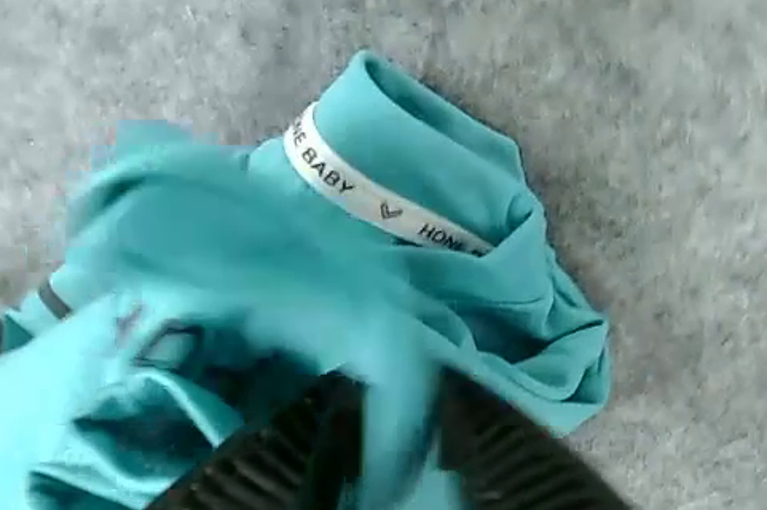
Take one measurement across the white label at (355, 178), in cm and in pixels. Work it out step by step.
Actual size ≈ 4.2 cm
Endpoints: (292, 126), (441, 248)
Apparent size = √((441 - 292)² + (248 - 126)²) = 193 px
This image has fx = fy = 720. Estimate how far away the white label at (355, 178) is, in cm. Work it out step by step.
Depth = focal length × actual size / apparent size = 720 × 4.2 / 193 = 15.7 cm
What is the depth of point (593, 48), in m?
0.183
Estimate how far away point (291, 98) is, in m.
0.191
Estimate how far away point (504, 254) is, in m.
0.160
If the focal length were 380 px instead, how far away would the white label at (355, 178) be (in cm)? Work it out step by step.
Depth = focal length × actual size / apparent size = 380 × 4.2 / 193 = 8.3 cm
